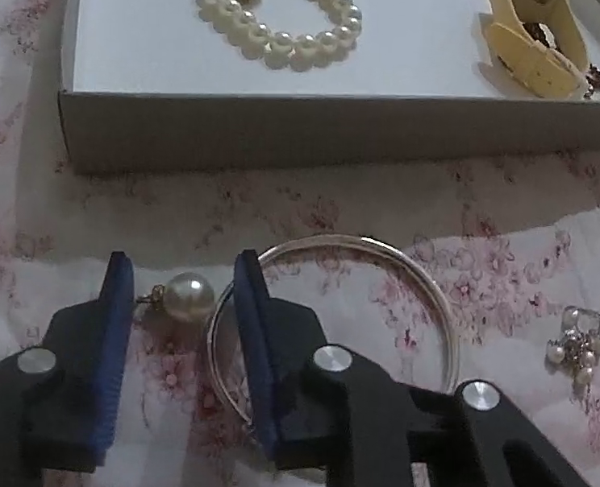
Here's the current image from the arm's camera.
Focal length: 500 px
Euclidean the surface at 182,360–the surface at 528,220:
13.3 cm.
Euclidean the surface at 181,127–the surface at 544,274:
13.5 cm.
Euclidean the surface at 68,360–the surface at 82,395:
0.9 cm.
camera range to the surface at 544,274:
16.5 cm.
camera range to the surface at 82,395:
7.3 cm.
